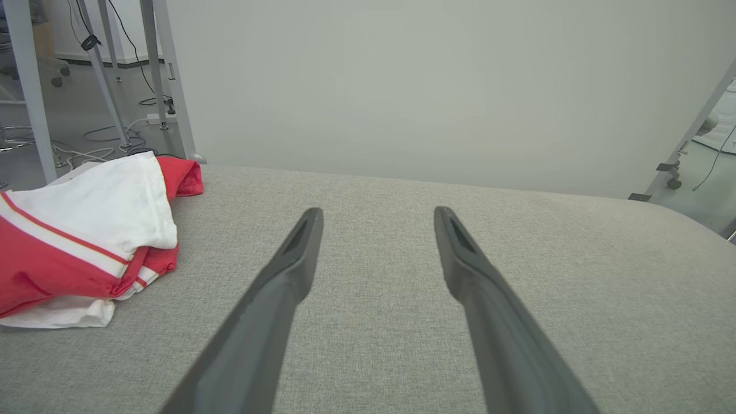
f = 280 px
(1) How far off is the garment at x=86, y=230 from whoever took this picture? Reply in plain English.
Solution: That's 211 mm.
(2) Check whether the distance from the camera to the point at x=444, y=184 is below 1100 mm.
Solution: Yes
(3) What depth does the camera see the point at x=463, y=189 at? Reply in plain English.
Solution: Its depth is about 470 mm.
